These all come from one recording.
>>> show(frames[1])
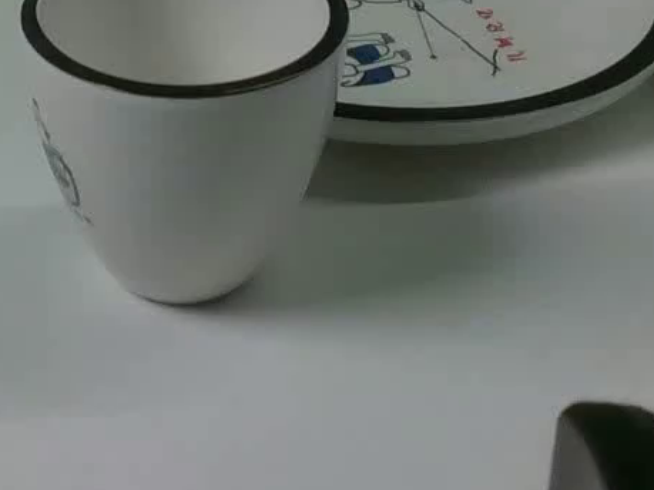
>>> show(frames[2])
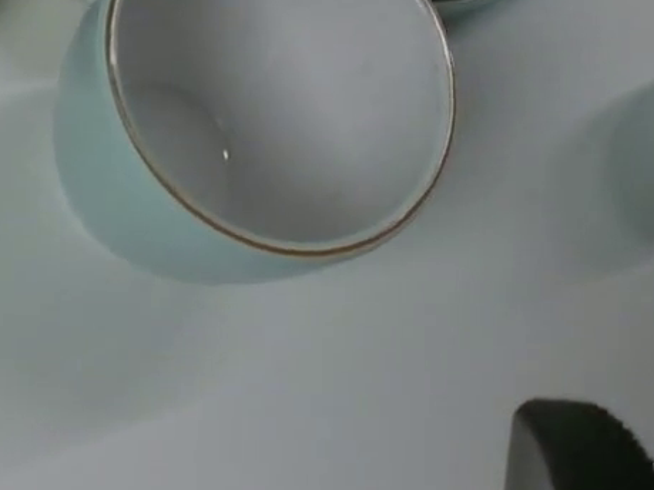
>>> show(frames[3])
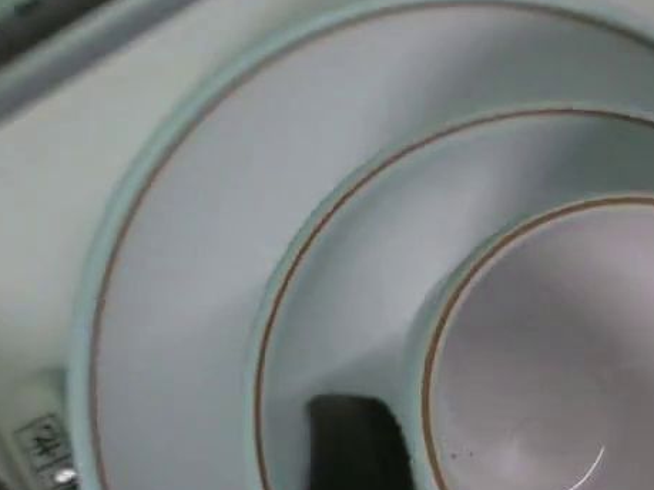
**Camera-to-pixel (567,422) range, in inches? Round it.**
11 inches

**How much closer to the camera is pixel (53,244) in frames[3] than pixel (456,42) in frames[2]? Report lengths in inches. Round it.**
3 inches

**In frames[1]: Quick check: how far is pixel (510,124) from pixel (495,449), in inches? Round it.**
4 inches

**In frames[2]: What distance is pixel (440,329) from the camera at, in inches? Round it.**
13 inches

